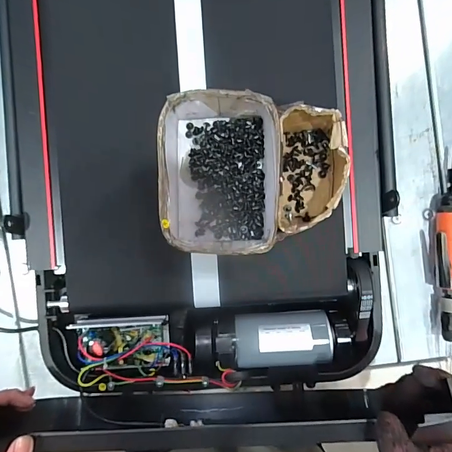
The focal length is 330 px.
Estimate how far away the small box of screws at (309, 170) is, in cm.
41.3
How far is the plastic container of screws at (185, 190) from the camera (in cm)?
41.2
